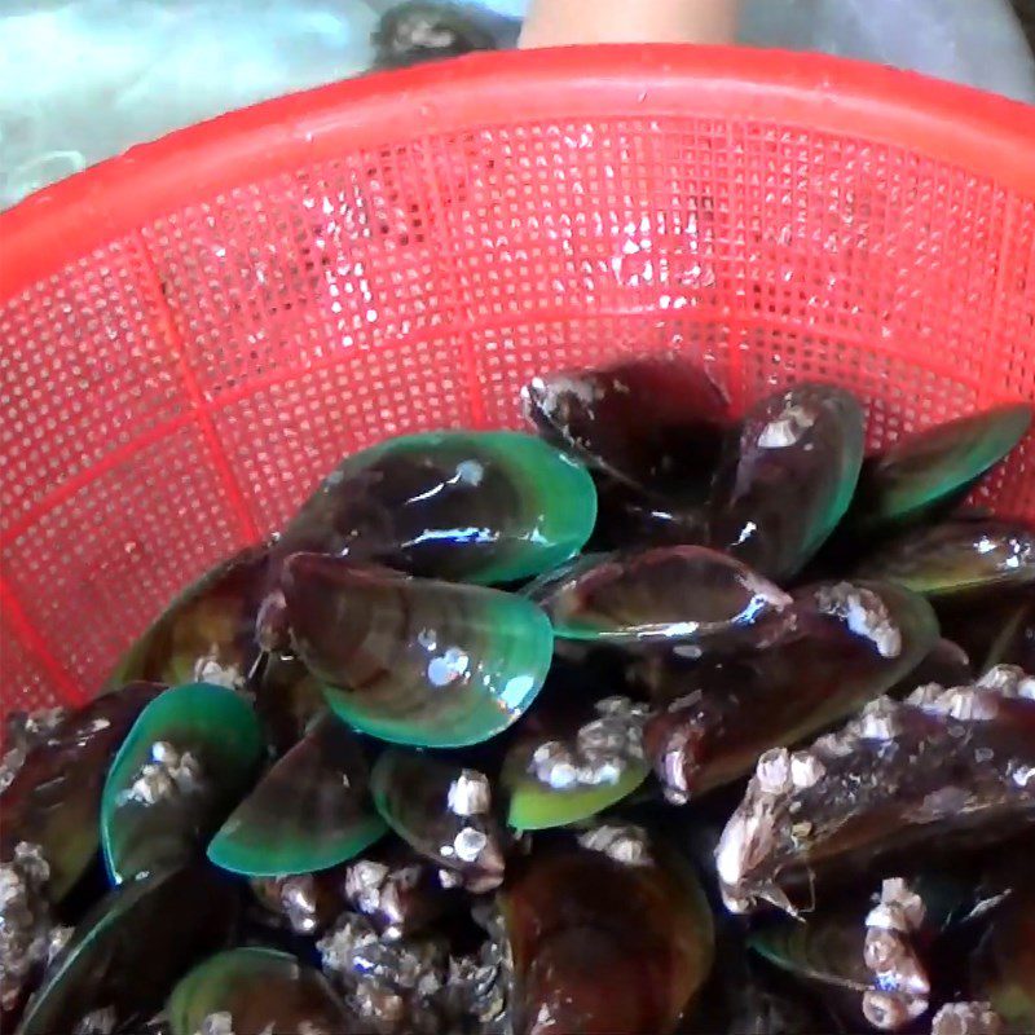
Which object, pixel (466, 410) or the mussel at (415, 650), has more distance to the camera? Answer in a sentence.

Comparing how far pixel (466, 410) and the mussel at (415, 650) are from the camera, the farther is pixel (466, 410).

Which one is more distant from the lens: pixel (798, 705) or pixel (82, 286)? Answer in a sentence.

Of the two, pixel (798, 705) and pixel (82, 286), the farther is pixel (82, 286).

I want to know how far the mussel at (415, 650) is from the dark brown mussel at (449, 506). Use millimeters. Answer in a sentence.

The real-world distance between the mussel at (415, 650) and the dark brown mussel at (449, 506) is approximately 56 mm.

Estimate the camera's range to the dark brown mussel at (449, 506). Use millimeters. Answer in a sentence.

The dark brown mussel at (449, 506) is at a depth of 532 mm.

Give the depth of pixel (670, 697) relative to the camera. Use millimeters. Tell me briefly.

The camera sees pixel (670, 697) at a depth of 488 mm.

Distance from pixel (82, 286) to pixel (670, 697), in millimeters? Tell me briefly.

The distance from pixel (670, 697) to pixel (82, 286) is 205 mm.

